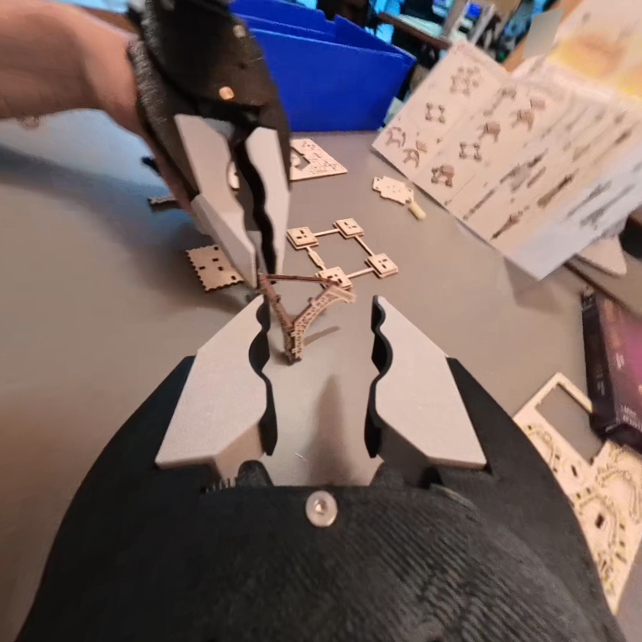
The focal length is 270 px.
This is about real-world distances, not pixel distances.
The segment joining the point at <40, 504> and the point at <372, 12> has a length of 509 cm.
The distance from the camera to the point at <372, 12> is 332 cm.
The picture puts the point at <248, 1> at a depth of 42 cm.
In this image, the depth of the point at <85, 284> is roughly 19 cm.
